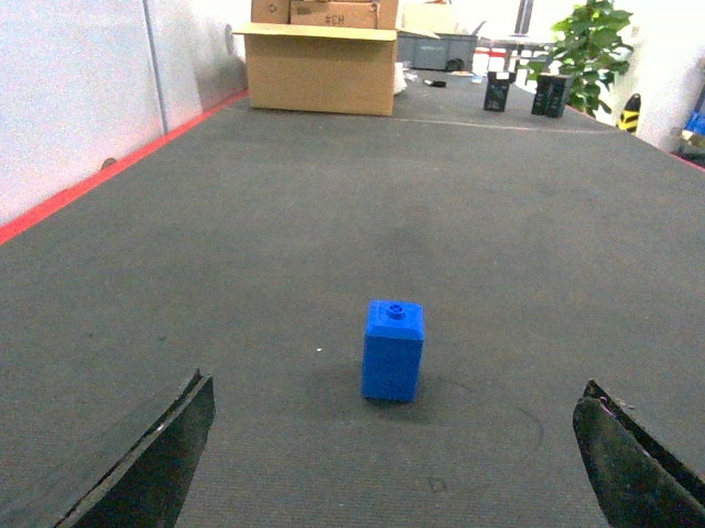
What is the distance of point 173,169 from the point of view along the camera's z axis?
0.865m

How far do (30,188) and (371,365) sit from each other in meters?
0.653

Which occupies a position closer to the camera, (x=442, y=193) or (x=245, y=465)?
(x=245, y=465)

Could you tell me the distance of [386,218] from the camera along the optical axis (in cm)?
70.1

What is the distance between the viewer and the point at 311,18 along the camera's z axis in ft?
4.261

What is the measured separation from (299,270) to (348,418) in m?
0.240

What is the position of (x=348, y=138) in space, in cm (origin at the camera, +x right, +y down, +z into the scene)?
(-3.3, -35.4, 114.3)

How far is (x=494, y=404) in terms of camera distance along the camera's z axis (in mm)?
369

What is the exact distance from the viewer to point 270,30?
125.2 centimetres

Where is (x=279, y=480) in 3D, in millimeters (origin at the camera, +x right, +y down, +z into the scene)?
(-56, 141, 303)

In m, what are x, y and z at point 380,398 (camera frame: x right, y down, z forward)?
(0.016, 0.102, 0.367)

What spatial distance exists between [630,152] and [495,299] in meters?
0.913

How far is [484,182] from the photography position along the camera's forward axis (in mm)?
891

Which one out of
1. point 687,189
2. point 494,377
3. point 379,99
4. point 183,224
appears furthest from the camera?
point 379,99

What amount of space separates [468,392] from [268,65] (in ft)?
4.150

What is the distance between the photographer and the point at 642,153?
1.143 m

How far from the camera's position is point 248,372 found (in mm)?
390

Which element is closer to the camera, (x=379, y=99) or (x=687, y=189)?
(x=687, y=189)

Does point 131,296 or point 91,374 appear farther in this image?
point 131,296

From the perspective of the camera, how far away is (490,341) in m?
0.441

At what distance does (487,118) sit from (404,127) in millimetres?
350

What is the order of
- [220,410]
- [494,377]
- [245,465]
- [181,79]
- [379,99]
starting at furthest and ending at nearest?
[379,99], [181,79], [494,377], [220,410], [245,465]

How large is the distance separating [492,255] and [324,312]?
0.265m
